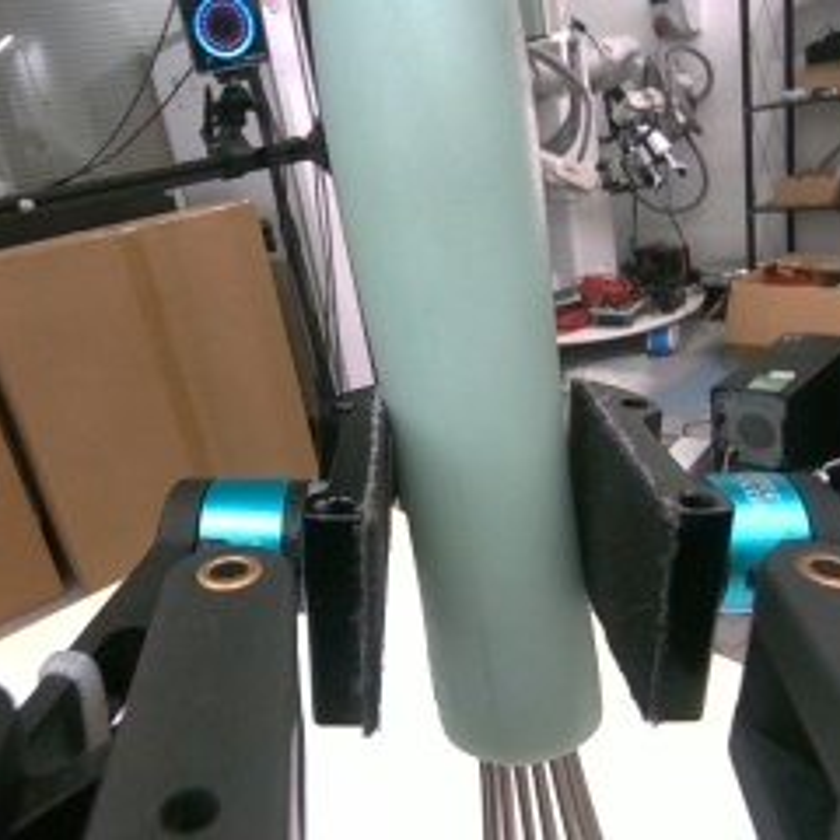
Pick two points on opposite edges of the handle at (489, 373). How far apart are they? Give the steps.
True size ≈ 2.2 cm
Edges: (380, 387), (557, 365)
Apparent size = sqrt((557 - 380)^2 + (387 - 365)^2) = 178 px
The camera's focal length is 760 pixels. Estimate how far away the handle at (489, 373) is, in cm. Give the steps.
Distance = focal length * true size / apparent size = 760 * 2.2 / 178 = 9.4 cm
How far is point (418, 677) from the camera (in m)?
0.530
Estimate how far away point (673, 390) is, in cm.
269.0
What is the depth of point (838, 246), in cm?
317.6
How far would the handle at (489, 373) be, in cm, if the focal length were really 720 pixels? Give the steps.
Distance = focal length * true size / apparent size = 720 * 2.2 / 178 = 8.9 cm
